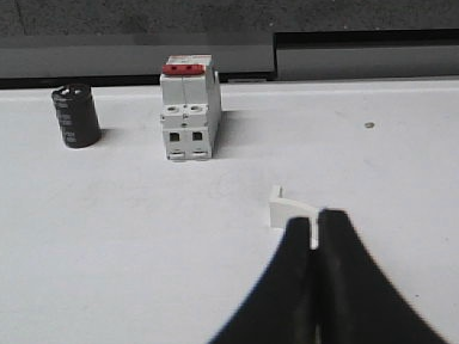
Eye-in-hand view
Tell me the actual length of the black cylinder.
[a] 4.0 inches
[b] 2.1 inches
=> [b] 2.1 inches
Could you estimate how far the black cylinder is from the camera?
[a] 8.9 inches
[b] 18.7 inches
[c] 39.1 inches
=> [b] 18.7 inches
